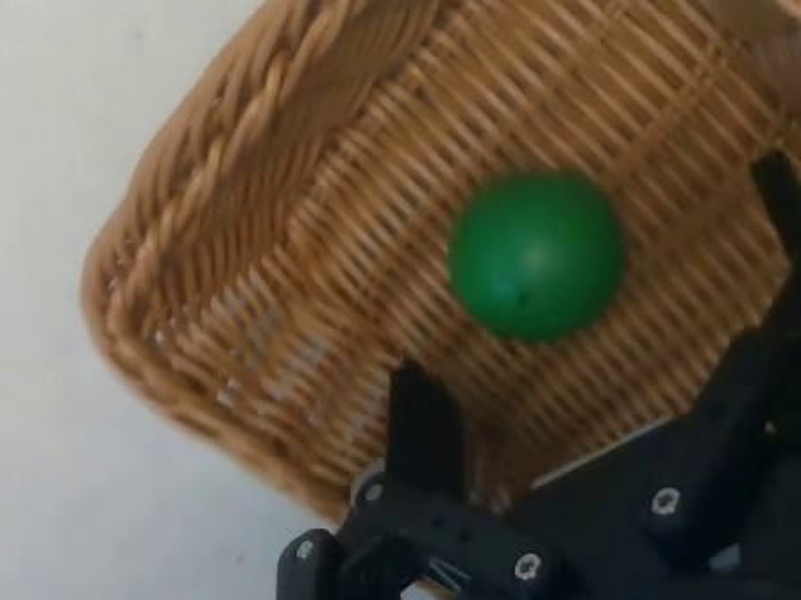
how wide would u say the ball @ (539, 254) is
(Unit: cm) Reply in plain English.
Close to 4.5 cm.
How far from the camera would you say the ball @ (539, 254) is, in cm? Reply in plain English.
About 26.1 cm.
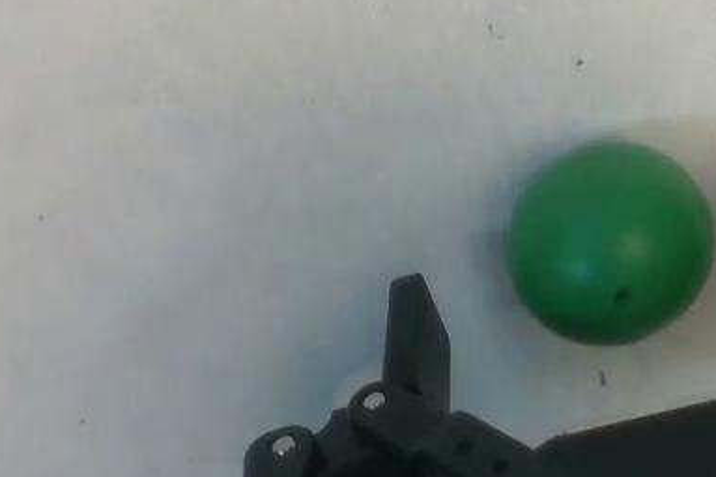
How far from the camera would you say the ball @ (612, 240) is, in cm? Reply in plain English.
About 22.1 cm.
